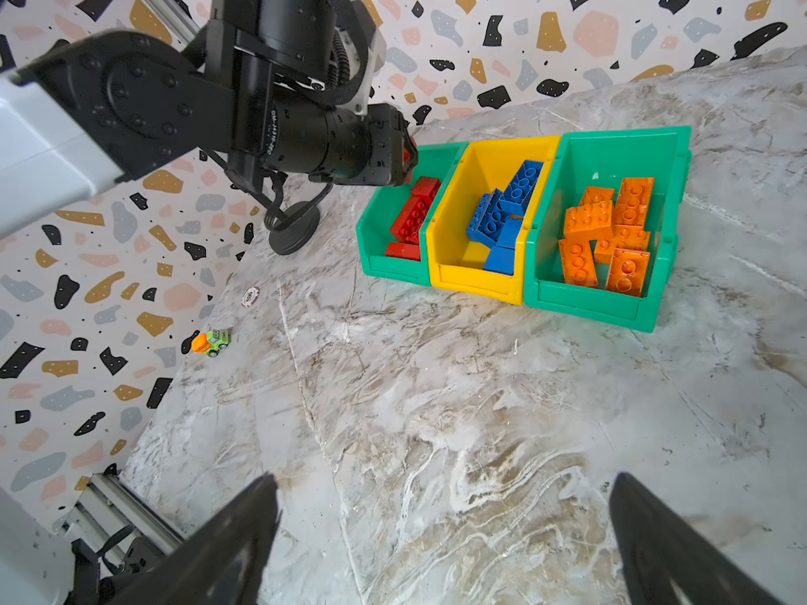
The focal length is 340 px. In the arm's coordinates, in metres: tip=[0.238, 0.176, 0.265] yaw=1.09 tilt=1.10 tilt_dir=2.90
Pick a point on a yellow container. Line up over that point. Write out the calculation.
Yellow container: pixel (490, 162)
Where the gripper would land: (567, 526)
Offset right in the image ~ -0.020 m
Offset up in the image ~ 0.378 m
Image right, in the arm's axes = (cos(yaw), sin(yaw)) = (cos(1.09), sin(1.09)) = (0.462, 0.887)
Image up, in the arm's axes = (-sin(yaw), cos(yaw)) = (-0.887, 0.462)
Move = offset right * image right + offset up * image up = -0.020 * (0.462, 0.887) + 0.378 * (-0.887, 0.462) = (-0.345, 0.157) m
Target = tip + move = (0.238, 0.176) + (-0.345, 0.157) = (-0.107, 0.333) m
Distance to move = sqrt((-0.345)**2 + 0.157**2) = 0.379 m
Already lined up (within 0.02 m)? 0.379 >= 0.02, so no
